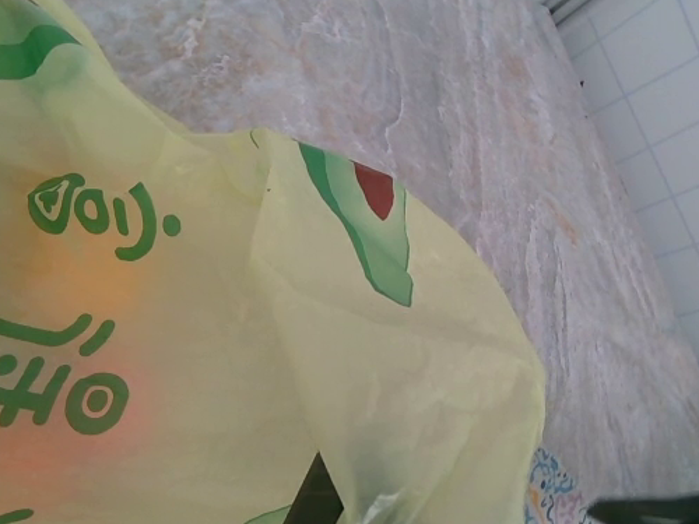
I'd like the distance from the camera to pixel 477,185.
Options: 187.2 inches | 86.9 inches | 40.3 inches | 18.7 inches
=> 18.7 inches
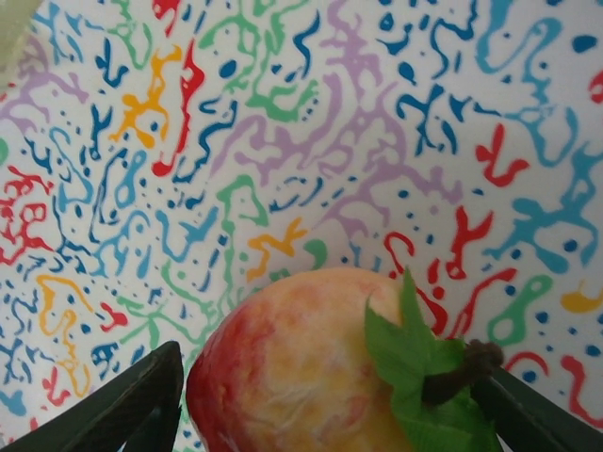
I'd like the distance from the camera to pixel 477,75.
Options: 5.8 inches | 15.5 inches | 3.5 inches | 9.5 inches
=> 3.5 inches
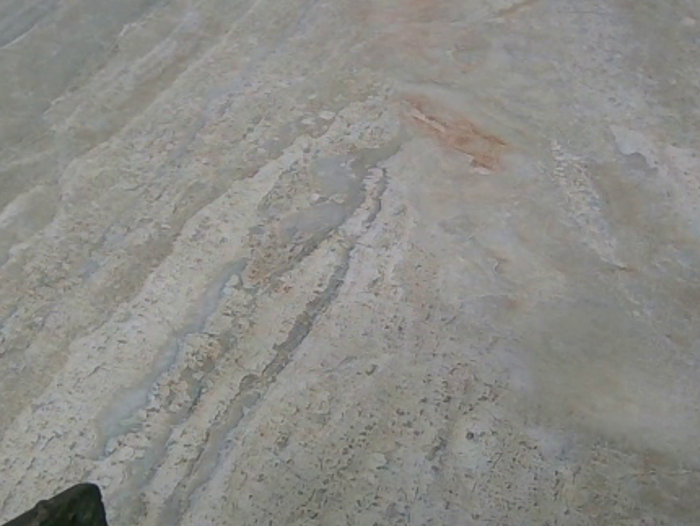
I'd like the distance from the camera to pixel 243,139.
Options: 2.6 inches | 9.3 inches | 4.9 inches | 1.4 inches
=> 9.3 inches
